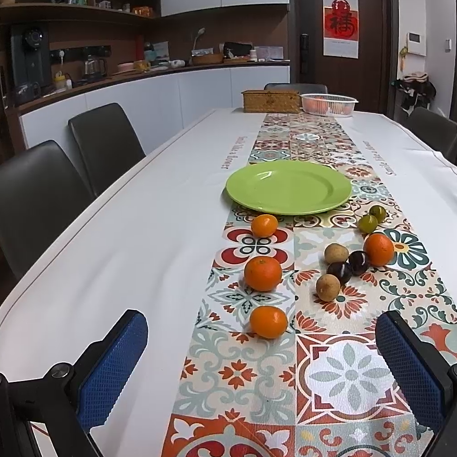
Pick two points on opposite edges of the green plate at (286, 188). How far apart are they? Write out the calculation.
Actual span: about 21.9 cm
Edges: (226, 187), (351, 187)
Span in the image = 351 - 226 = 125 px
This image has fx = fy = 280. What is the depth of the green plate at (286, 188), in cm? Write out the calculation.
Distance = focal length * actual span / span in the image = 280 * 21.9 / 125 = 49.1 cm
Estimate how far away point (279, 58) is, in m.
2.023
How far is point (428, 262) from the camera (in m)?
0.329
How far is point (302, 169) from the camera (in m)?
0.551
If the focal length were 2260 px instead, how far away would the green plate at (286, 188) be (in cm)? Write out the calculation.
Distance = focal length * actual span / span in the image = 2260 * 21.9 / 125 = 396.0 cm
